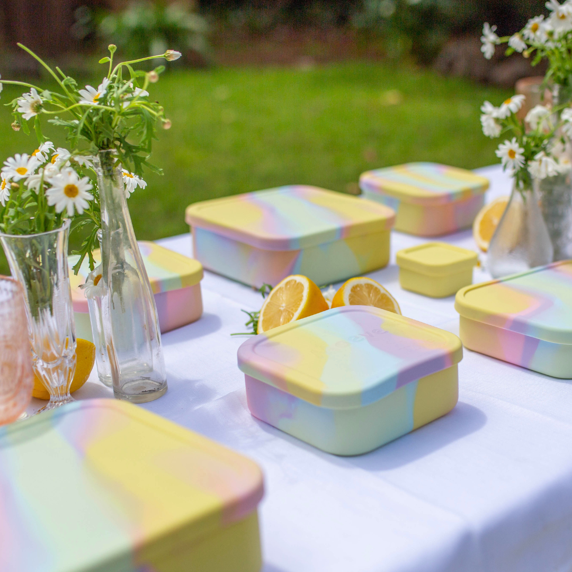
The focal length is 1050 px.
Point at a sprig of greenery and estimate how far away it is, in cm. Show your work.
Location: (255, 314)
Edges: (244, 335), (267, 284)
Apparent size = √((267 − 244)² + (335 − 284)²) = 56 px
Actual size ≈ 5.7 cm
Depth = focal length × actual size / apparent size = 1050 × 5.7 / 56 = 106.9 cm
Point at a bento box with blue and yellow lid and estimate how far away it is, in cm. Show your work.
Location: (351, 376)
Edges: (247, 381), (456, 373)
Apparent size = √((456 − 247)² + (381 − 373)²) = 209 px
Actual size ≈ 17.1 cm
Depth = focal length × actual size / apparent size = 1050 × 17.1 / 209 = 85.9 cm
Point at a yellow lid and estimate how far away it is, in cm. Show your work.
Location: (436, 259)
Edges: (396, 258), (476, 259)
Apparent size = √((476 − 396)² + (259 − 258)²) = 80 px
Actual size ≈ 8.9 cm
Depth = focal length × actual size / apparent size = 1050 × 8.9 / 80 = 116.8 cm
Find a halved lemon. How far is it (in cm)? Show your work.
Location: (291, 302)
Edges: (258, 320), (318, 287)
Apparent size = √((318 − 258)² + (320 − 287)²) = 68 px
Actual size ≈ 6.6 cm
Depth = focal length × actual size / apparent size = 1050 × 6.6 / 68 = 101.9 cm
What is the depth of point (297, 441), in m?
0.857
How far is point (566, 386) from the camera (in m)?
0.936
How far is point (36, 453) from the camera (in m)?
0.753
